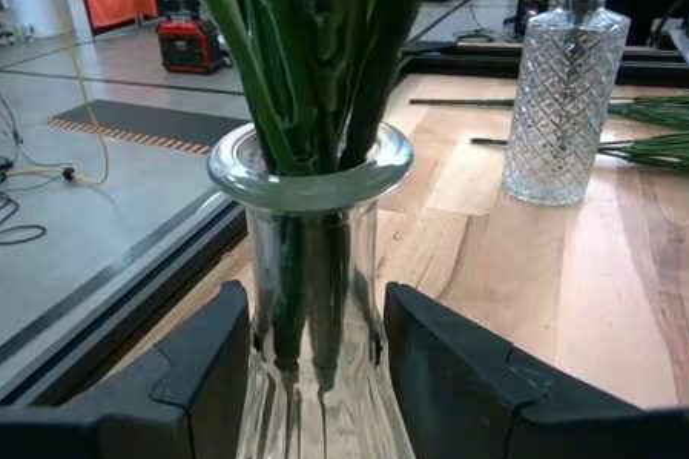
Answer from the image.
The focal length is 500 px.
Input: Were the photo reflected across its vertical midline, where would the diamond-cut vase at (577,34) end up, right or left?
Output: left
Input: If I nudge the diamond-cut vase horizontally to decrease its separation from the gripper, does it move left or right?
Output: left
